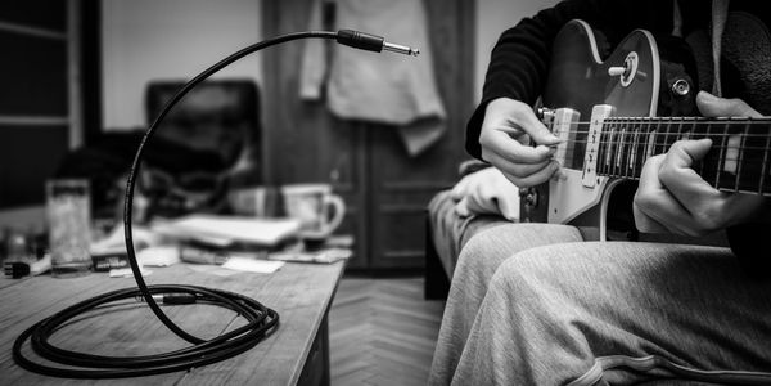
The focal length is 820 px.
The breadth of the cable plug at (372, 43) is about 1.3 cm.
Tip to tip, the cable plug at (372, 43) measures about 6.9 cm.
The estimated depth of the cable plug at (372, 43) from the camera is 67.3 cm.
